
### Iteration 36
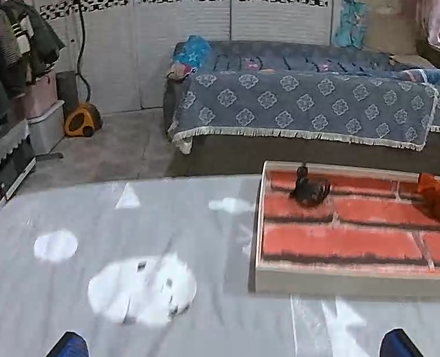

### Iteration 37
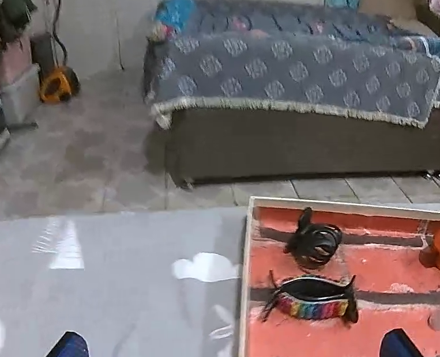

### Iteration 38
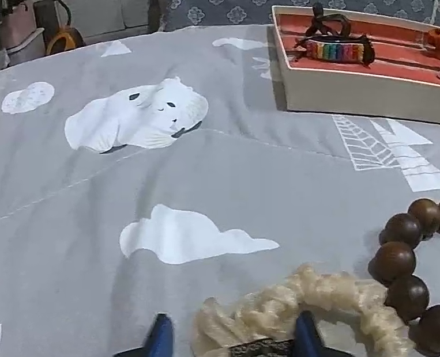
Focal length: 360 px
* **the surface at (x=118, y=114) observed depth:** 0.27 meters.
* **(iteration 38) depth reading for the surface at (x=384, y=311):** 0.11 meters.
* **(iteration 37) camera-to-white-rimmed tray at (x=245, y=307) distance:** 0.26 meters.
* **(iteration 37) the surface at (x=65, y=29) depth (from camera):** 2.93 meters.
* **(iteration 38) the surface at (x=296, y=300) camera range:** 0.12 meters.
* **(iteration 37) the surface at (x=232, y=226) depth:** 0.38 meters.
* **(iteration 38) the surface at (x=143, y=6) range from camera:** 3.11 meters.
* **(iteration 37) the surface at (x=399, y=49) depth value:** 1.48 meters.
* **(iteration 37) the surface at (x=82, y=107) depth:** 2.61 meters.
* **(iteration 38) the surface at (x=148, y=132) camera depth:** 0.24 meters.
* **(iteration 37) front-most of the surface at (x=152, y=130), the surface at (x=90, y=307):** The surface at (x=90, y=307).
